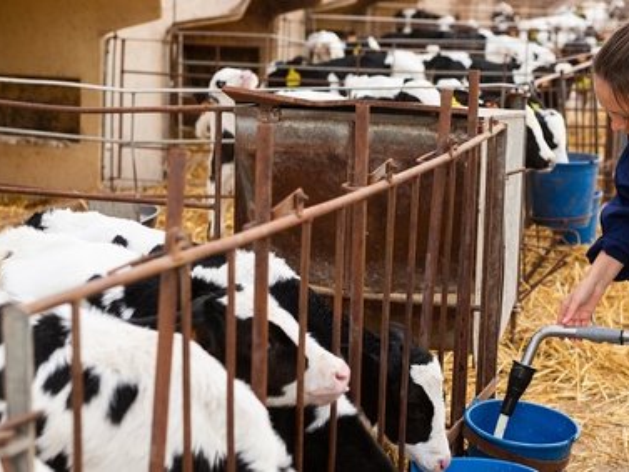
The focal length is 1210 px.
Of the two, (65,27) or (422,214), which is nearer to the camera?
(422,214)

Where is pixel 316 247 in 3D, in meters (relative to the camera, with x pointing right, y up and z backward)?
(0.01, -0.05, -5.02)

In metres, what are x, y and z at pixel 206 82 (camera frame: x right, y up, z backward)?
(-1.25, 1.78, -14.10)

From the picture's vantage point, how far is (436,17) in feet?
68.1

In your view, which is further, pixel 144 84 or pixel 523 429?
pixel 144 84

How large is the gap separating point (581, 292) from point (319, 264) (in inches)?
57.7

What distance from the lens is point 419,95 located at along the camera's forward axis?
8.54m

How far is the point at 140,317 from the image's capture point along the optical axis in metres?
3.67

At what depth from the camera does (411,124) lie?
4.80m

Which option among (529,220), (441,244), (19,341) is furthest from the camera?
(529,220)

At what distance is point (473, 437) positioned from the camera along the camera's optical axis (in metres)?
3.98

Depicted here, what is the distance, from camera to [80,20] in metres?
10.6

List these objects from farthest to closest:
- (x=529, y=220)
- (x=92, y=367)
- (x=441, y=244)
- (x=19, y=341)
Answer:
1. (x=529, y=220)
2. (x=441, y=244)
3. (x=92, y=367)
4. (x=19, y=341)

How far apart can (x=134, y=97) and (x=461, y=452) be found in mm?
7192

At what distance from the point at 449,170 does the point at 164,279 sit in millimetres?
1940

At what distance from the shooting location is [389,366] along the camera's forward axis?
4031 millimetres

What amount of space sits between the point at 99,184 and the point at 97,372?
26.9 ft

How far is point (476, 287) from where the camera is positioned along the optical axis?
16.2ft

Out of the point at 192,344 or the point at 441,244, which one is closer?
the point at 192,344

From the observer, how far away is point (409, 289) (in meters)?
3.76

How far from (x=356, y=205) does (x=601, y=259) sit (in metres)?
1.00

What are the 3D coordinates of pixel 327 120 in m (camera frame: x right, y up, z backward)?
(0.05, 0.46, -4.84)

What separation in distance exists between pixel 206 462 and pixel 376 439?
111 centimetres
